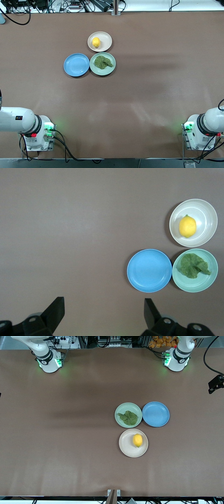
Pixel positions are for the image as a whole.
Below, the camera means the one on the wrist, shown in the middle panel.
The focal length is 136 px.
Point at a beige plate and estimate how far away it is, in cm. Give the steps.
Pixel: (207, 209)
Opposite edges: (193, 199), (193, 247)
Apparent size = 247 - 199 = 48 px
Actual size: about 19.8 cm
Distance = focal length * actual size / apparent size = 136 * 19.8 / 48 = 56.1 cm
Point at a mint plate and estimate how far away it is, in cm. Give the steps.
Pixel: (192, 287)
Opposite edges: (195, 248), (195, 292)
Apparent size = 292 - 248 = 44 px
Actual size: about 19.7 cm
Distance = focal length * actual size / apparent size = 136 * 19.7 / 44 = 60.9 cm
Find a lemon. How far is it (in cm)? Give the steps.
Pixel: (187, 226)
Opposite edges: (182, 236), (192, 218)
Apparent size = sqrt((192 - 182)^2 + (236 - 218)^2) = 21 px
Actual size: about 7.6 cm
Distance = focal length * actual size / apparent size = 136 * 7.6 / 21 = 49.2 cm
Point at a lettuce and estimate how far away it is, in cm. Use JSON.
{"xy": [193, 264], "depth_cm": 59.9}
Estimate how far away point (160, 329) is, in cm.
9.5
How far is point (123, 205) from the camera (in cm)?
58.3
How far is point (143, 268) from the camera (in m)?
0.611
